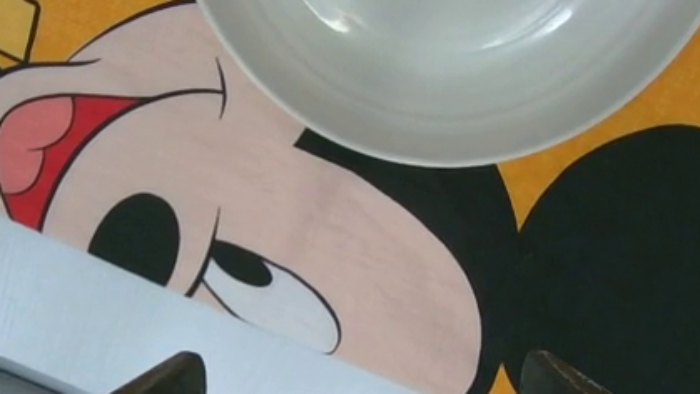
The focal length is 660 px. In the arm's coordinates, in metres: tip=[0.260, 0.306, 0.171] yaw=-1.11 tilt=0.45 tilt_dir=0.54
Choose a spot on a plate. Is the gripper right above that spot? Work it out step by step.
Plate: pixel (441, 14)
Going straight down, the gripper lands at: (378, 174)
Gap right in the picture: about 0.024 m
Gap up in the picture: about 0.067 m
Picture right, in the arm's axes = (cos(yaw), sin(yaw)) = (cos(-1.11), sin(-1.11)) = (0.445, -0.896)
Picture up, in the arm's axes = (-sin(yaw), cos(yaw)) = (0.896, 0.445)
Move = gap right * picture right + gap up * picture up = 0.024 * (0.445, -0.896) + 0.067 * (0.896, 0.445) = (0.071, 0.008) m
Target = tip + move = (0.260, 0.306) + (0.071, 0.008) = (0.331, 0.314) m
Length of the move = sqrt(0.071^2 + 0.008^2) = 0.071 m
Lined up (within 0.02 m)? 0.071 >= 0.02, so no
